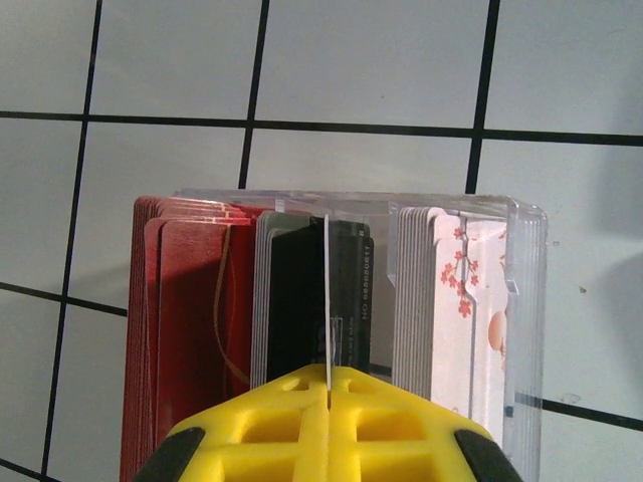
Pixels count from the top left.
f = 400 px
Operator: Of the spot at x=358, y=35 and the spot at x=46, y=240, which lies nearer to the camera?
Robot: the spot at x=358, y=35
Operator: Which is the more faraway one, the spot at x=175, y=310 or the spot at x=61, y=370?
Robot: the spot at x=61, y=370
Operator: Estimate the distance from the camera to the spot at x=63, y=65. Round it.
Robot: 22 centimetres
Operator: Along the viewing direction, how far away is the spot at x=260, y=442? Round it.
Robot: 7 centimetres
Operator: Could you work out the distance between the spot at x=265, y=171 and the spot at x=358, y=35? Round it.
Robot: 7 centimetres
Operator: If you measured straight from the spot at x=175, y=310 to the spot at x=46, y=240 with a ruler, what would you get? Round it.
Robot: 16 centimetres
Operator: From this vantage point, how far off is the spot at x=265, y=171? Round it.
Robot: 18 centimetres
